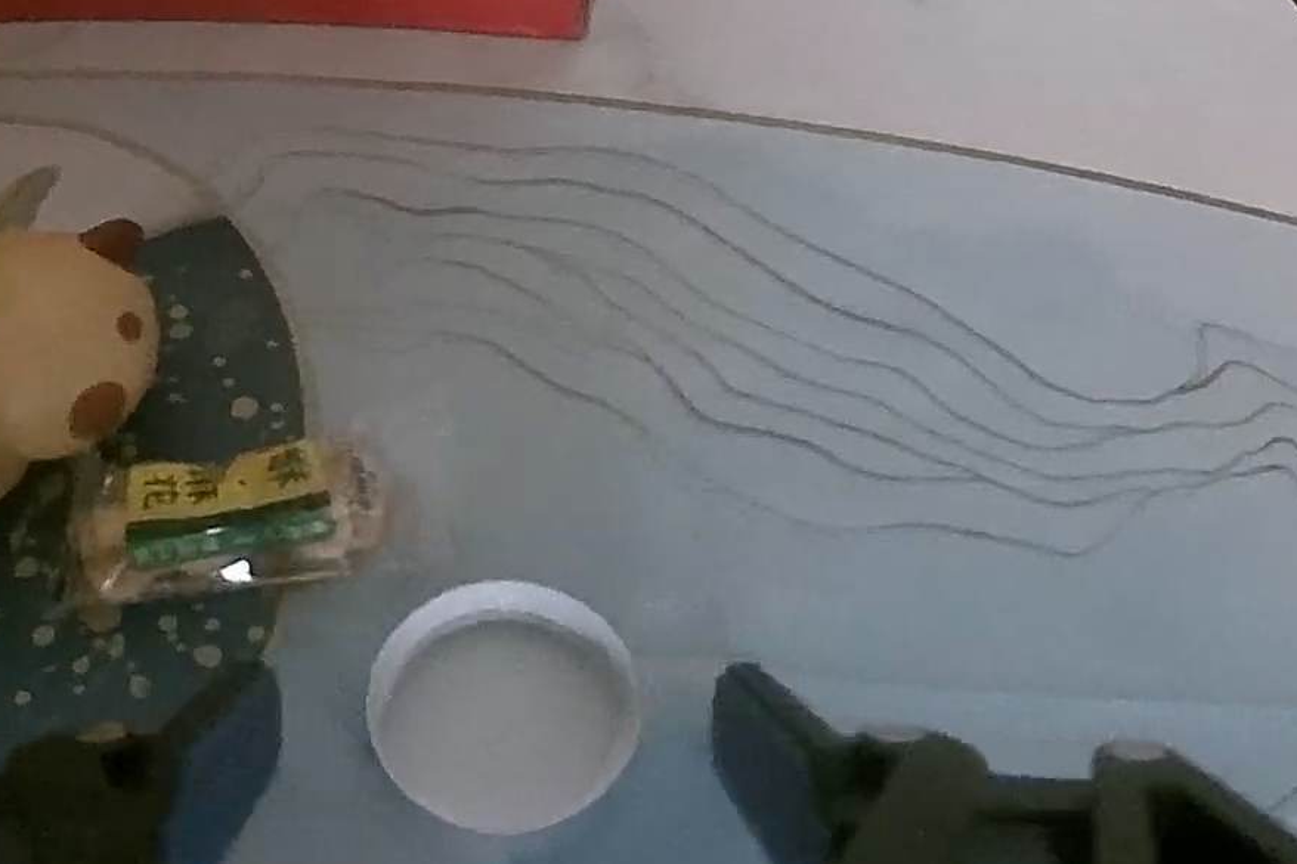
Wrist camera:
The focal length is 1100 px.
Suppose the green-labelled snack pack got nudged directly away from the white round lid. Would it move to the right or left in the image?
left
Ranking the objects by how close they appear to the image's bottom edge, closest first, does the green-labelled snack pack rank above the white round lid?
no
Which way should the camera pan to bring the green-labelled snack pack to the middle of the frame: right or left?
left
